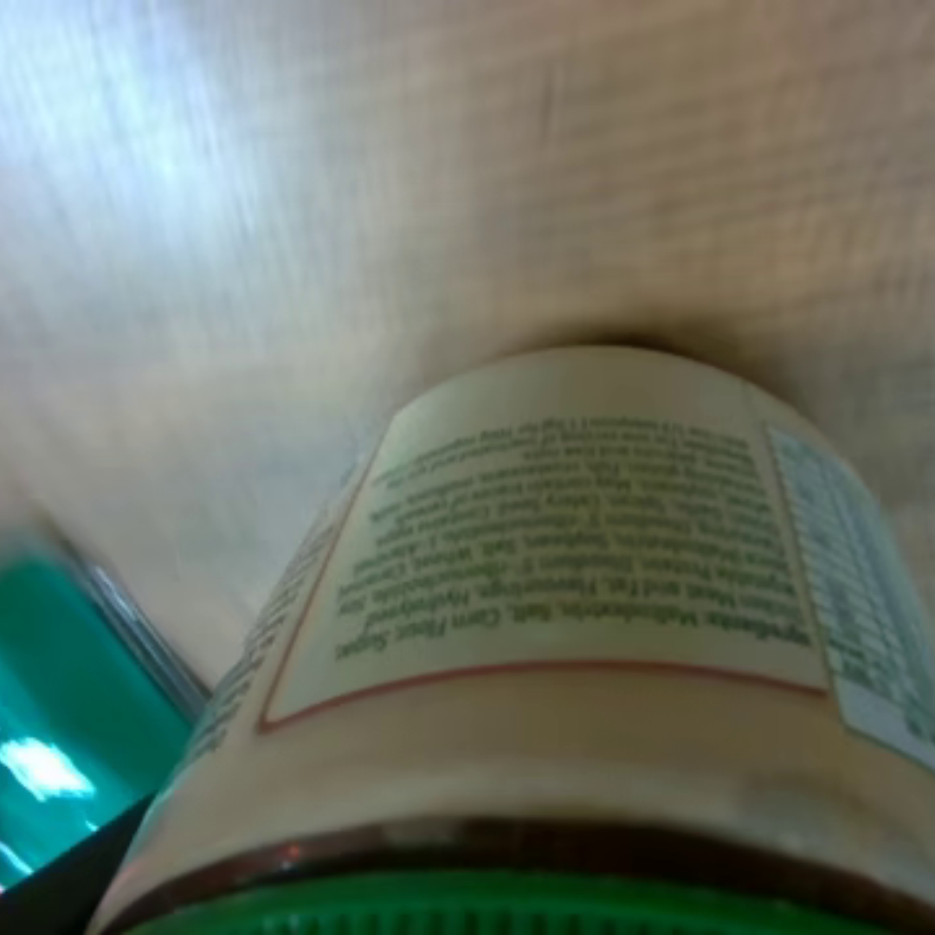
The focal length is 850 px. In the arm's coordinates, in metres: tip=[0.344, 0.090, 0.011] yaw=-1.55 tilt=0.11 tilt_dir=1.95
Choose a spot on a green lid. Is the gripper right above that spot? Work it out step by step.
Green lid: pixel (466, 899)
Spot straight below the gripper: (598, 646)
Offset right in the picture ≈ -0.002 m
Offset up in the picture ≈ 0.028 m, after correcting for the viewing angle (in raw pixels, the point is below the landing spot)
Picture right, in the arm's axes = (cos(yaw), sin(yaw)) = (cos(-1.55), sin(-1.55)) = (0.021, -1.000)
Picture up, in the arm's axes = (-sin(yaw), cos(yaw)) = (1.000, 0.021)
Move = offset right · picture right + offset up · picture up = -0.002 · (0.021, -1.000) + 0.028 · (1.000, 0.021) = (0.028, 0.003) m
Goal = tip + move = (0.344, 0.090) + (0.028, 0.003) = (0.372, 0.093) m
Length of the move = √(0.028² + 0.003²) = 0.028 m
Lined up (within 0.02 m)? 0.028 ≥ 0.02, so no
